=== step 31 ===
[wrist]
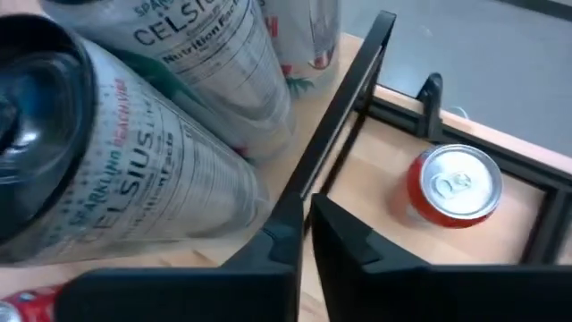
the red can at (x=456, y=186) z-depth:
207 millimetres.
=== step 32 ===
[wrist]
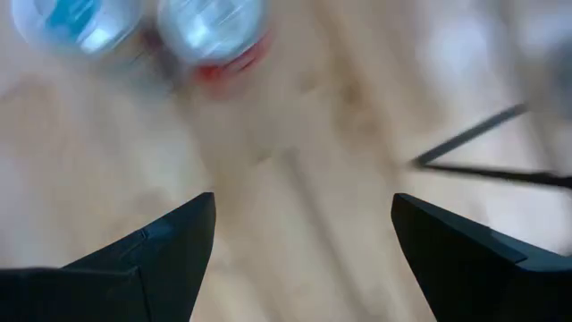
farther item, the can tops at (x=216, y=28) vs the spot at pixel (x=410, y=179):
The spot at pixel (x=410, y=179).
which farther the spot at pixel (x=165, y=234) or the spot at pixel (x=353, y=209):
The spot at pixel (x=353, y=209).
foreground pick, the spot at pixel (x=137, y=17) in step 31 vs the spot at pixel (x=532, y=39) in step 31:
The spot at pixel (x=137, y=17) in step 31.
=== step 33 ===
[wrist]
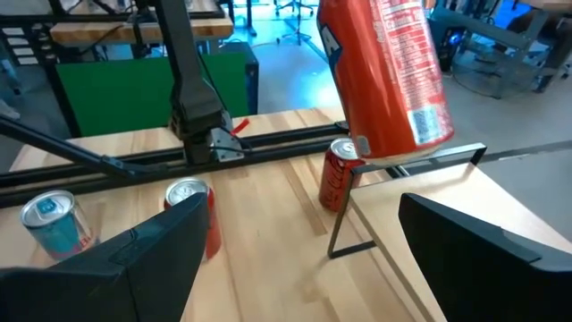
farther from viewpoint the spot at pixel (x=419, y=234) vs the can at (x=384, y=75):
The can at (x=384, y=75).
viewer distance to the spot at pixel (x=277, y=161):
622 millimetres.
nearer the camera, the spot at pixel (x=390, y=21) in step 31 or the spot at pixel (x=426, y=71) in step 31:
The spot at pixel (x=390, y=21) in step 31.
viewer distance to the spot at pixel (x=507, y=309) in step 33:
63 millimetres.
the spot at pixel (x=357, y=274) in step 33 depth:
428 millimetres.
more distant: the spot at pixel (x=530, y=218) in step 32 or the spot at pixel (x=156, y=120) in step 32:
The spot at pixel (x=530, y=218) in step 32.
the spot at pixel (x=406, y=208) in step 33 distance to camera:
103 millimetres.
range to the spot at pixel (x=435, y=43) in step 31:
1248 millimetres.
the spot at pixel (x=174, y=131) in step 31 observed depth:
143 millimetres.
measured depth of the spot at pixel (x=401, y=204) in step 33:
110 millimetres.
